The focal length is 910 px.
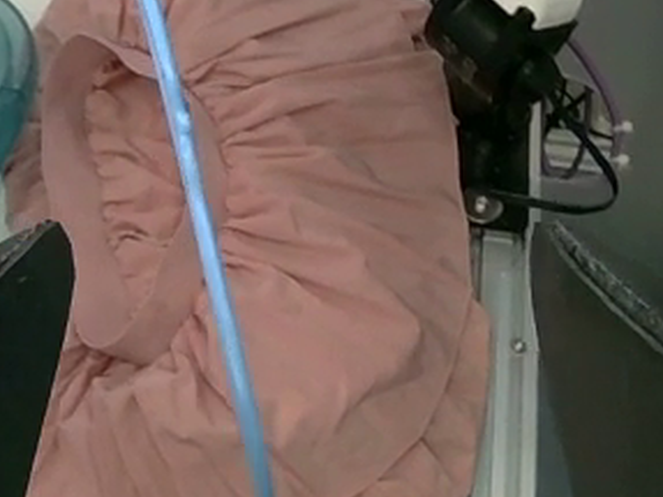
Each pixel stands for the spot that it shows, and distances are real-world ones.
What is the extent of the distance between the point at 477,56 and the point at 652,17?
0.856 feet

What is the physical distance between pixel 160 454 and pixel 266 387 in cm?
6.6

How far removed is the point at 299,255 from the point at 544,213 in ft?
0.66

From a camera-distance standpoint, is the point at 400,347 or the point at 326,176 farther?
the point at 326,176

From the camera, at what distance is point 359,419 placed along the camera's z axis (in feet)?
1.74

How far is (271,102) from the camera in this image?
605 mm

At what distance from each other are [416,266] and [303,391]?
0.411ft

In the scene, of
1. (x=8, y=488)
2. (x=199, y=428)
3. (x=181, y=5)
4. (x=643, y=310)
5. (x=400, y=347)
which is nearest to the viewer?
(x=643, y=310)

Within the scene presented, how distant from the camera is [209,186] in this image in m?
0.58

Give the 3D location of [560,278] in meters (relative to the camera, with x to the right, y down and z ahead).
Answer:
(0.034, 0.004, 0.135)

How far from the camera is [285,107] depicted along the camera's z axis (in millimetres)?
604

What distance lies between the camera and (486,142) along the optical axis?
2.175 feet

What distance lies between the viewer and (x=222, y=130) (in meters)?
0.60

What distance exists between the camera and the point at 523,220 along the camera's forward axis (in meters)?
0.65

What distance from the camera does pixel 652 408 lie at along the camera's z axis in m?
0.10

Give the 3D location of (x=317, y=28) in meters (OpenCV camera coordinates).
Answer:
(-0.010, -0.165, 0.669)

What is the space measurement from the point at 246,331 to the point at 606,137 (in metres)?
0.33

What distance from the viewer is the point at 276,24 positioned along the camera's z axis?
2.140 feet

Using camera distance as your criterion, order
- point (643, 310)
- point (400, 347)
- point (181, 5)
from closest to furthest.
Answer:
point (643, 310) < point (400, 347) < point (181, 5)

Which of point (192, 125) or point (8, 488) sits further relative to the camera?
point (192, 125)

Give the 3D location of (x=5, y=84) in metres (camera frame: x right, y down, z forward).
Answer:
(-0.216, -0.108, 0.592)

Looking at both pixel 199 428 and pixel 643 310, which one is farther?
pixel 199 428

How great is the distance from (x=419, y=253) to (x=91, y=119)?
25.4 centimetres
